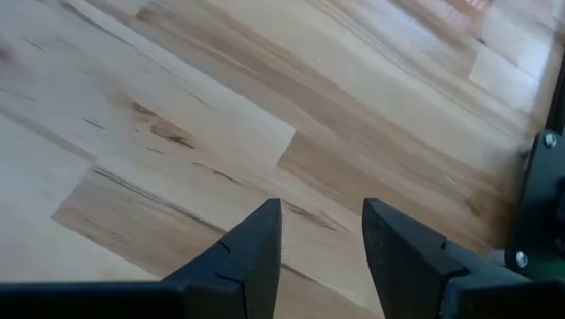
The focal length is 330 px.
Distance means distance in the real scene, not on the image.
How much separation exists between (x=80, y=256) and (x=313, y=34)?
22.8 centimetres

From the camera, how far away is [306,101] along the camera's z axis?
0.256 m

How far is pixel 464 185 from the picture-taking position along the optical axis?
266 mm

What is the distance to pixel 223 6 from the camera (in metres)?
0.261

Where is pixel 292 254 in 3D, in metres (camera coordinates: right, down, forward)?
(0.007, 0.064, 0.226)

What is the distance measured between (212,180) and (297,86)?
96mm

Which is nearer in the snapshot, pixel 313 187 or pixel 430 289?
pixel 430 289

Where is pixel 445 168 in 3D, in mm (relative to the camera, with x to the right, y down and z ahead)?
(134, 8, 266)

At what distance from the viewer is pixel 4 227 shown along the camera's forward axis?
7.78 inches

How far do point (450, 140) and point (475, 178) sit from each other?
0.124ft

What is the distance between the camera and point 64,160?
212mm

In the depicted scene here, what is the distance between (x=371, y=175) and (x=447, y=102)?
0.104 metres

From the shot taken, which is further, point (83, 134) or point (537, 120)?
point (537, 120)

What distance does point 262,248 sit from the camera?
7.1 cm

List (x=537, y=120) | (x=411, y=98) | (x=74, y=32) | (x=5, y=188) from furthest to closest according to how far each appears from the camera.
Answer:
1. (x=537, y=120)
2. (x=411, y=98)
3. (x=74, y=32)
4. (x=5, y=188)

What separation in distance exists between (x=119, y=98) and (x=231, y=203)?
10.4 centimetres

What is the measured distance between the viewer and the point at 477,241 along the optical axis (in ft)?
0.841

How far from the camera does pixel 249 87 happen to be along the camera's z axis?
0.249 meters

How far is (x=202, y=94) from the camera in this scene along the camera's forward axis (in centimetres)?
24.0

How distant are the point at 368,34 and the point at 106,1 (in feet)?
0.676

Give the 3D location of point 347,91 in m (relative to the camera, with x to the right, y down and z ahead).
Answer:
(0.053, -0.054, 0.265)

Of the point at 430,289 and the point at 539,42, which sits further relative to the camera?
the point at 539,42

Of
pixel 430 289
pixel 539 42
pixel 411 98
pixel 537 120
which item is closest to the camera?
pixel 430 289
